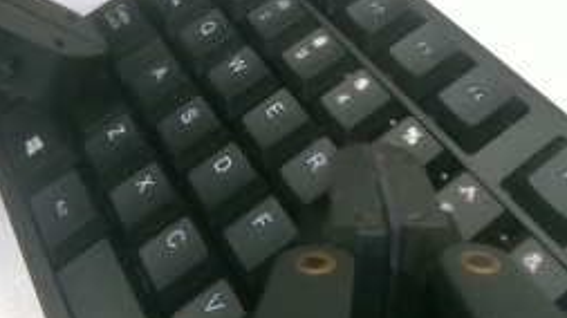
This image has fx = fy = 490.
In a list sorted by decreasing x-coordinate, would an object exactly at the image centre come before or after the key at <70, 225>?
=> before
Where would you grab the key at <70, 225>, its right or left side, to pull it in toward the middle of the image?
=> right
